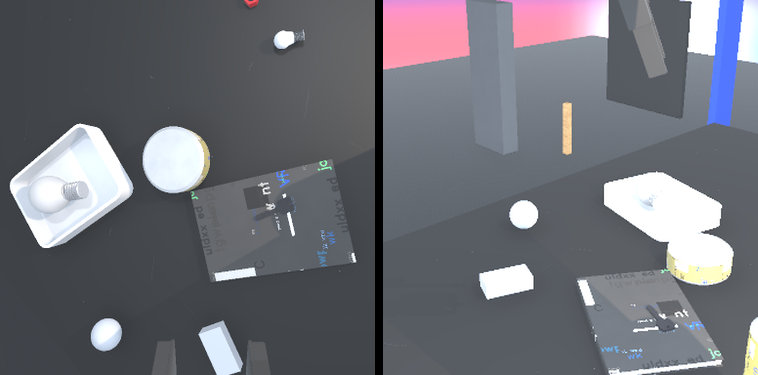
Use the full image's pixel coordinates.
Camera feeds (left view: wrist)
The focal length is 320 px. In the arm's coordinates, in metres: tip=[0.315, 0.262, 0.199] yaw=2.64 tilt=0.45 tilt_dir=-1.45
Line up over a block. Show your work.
Block: at (221, 349)
Where the gripper would land: (275, 225)
Offset right in the picture: about -0.067 m
Offset up in the picture: about -0.163 m
Picture right, in the arm's axes = (cos(yaw), sin(yaw)) = (cos(2.64), sin(2.64)) = (-0.877, 0.481)
Picture up, in the arm's axes = (-sin(yaw), cos(yaw)) = (-0.481, -0.877)
Move = offset right * picture right + offset up * picture up = -0.067 * (-0.877, 0.481) + (-0.163) * (-0.481, -0.877) = (0.137, 0.111) m
Target = tip + move = (0.315, 0.262) + (0.137, 0.111) = (0.452, 0.373) m
Distance to move = sqrt(0.137^2 + 0.111^2) = 0.176 m
Lined up already (within 0.02 m)? 0.176 >= 0.02, so no
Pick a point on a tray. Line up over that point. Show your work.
Tray: at (71, 167)
Where the gripper would land: (275, 225)
Offset right in the picture: about -0.306 m
Offset up in the picture: about 0.073 m
Picture right, in the arm's axes = (cos(yaw), sin(yaw)) = (cos(2.64), sin(2.64)) = (-0.877, 0.481)
Picture up, in the arm's axes = (-sin(yaw), cos(yaw)) = (-0.481, -0.877)
Move = offset right * picture right + offset up * picture up = -0.306 * (-0.877, 0.481) + 0.073 * (-0.481, -0.877) = (0.233, -0.211) m
Target = tip + move = (0.315, 0.262) + (0.233, -0.211) = (0.548, 0.051) m
Distance to move = sqrt(0.233^2 + (-0.211)^2) = 0.314 m
Lined up already (within 0.02 m)? 0.314 >= 0.02, so no
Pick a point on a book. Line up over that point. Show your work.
Book: at (278, 232)
Where the gripper would land: (275, 225)
Offset right in the picture: about 0.003 m
Offset up in the picture: about -0.010 m
Picture right, in the arm's axes = (cos(yaw), sin(yaw)) = (cos(2.64), sin(2.64)) = (-0.877, 0.481)
Picture up, in the arm's axes = (-sin(yaw), cos(yaw)) = (-0.481, -0.877)
Move = offset right * picture right + offset up * picture up = 0.003 * (-0.877, 0.481) + (-0.010) * (-0.481, -0.877) = (0.002, 0.010) m
Target = tip + move = (0.315, 0.262) + (0.002, 0.010) = (0.317, 0.272) m
Distance to move = sqrt(0.002^2 + 0.010^2) = 0.010 m
Lined up already (within 0.02 m)? 0.010 < 0.02, so yes
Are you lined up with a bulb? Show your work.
Bulb: at (287, 38)
Where the gripper would land: (275, 225)
Offset right in the picture: about 0.012 m
Offset up in the picture: about 0.221 m
Picture right, in the arm's axes = (cos(yaw), sin(yaw)) = (cos(2.64), sin(2.64)) = (-0.877, 0.481)
Picture up, in the arm's axes = (-sin(yaw), cos(yaw)) = (-0.481, -0.877)
Move = offset right * picture right + offset up * picture up = 0.012 * (-0.877, 0.481) + 0.221 * (-0.481, -0.877) = (-0.117, -0.188) m
Target = tip + move = (0.315, 0.262) + (-0.117, -0.188) = (0.198, 0.074) m
Distance to move = sqrt((-0.117)^2 + (-0.188)^2) = 0.221 m
Lined up (within 0.02 m)? 0.221 >= 0.02, so no
